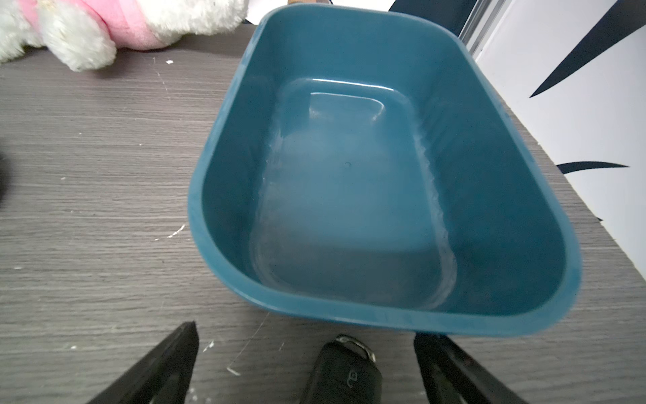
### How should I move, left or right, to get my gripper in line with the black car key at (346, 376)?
right

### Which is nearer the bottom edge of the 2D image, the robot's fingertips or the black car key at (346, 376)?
the black car key at (346, 376)

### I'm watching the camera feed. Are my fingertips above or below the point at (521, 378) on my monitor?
above

